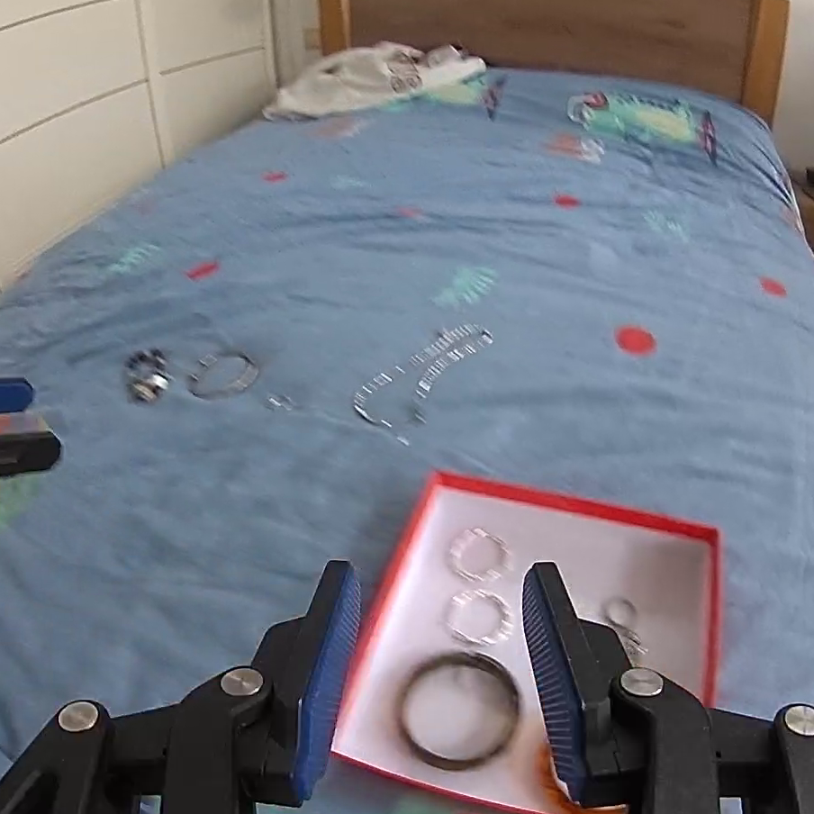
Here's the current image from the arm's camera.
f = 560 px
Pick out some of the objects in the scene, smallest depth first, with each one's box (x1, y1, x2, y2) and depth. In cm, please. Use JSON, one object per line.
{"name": "silver ring", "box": [601, 595, 638, 629], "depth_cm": 34.2}
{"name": "silver chain necklace", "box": [353, 325, 493, 430], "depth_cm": 54.9}

